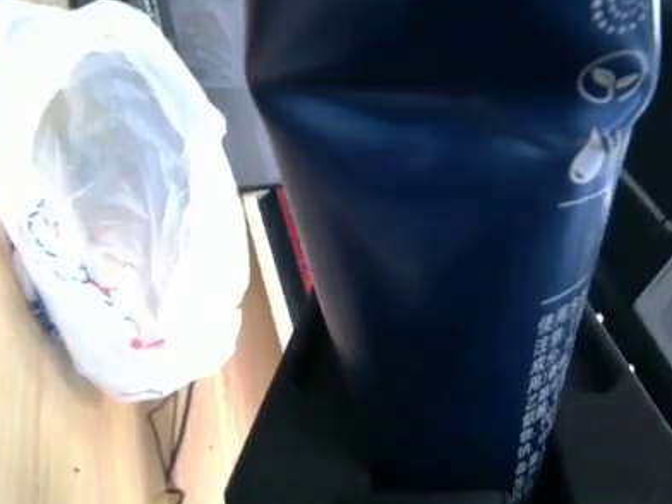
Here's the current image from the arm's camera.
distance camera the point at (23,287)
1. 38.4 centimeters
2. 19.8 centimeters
1. 38.4 centimeters
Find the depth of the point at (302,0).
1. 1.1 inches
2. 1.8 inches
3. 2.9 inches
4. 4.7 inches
2. 1.8 inches
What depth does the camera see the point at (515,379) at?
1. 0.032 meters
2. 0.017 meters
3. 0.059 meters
3. 0.059 meters
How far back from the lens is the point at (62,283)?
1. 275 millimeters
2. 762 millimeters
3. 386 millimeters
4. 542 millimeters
3. 386 millimeters
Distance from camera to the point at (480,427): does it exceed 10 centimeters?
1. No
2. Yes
1. No
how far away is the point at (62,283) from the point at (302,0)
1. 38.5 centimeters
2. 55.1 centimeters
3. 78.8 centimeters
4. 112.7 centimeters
1. 38.5 centimeters
